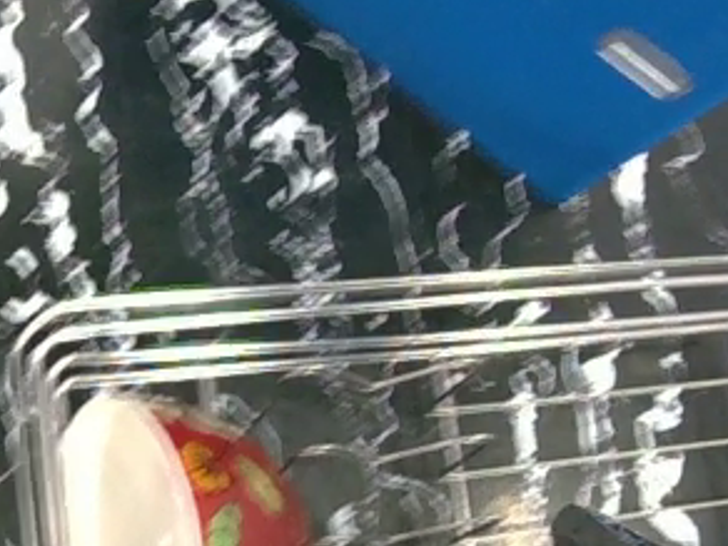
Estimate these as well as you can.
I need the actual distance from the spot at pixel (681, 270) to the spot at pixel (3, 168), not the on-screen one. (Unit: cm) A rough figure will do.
~35 cm
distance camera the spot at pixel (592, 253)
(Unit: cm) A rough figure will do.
~52 cm
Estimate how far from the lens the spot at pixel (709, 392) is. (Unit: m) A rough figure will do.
~0.52 m
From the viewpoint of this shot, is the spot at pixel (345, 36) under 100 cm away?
Yep
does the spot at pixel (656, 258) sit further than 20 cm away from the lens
Yep
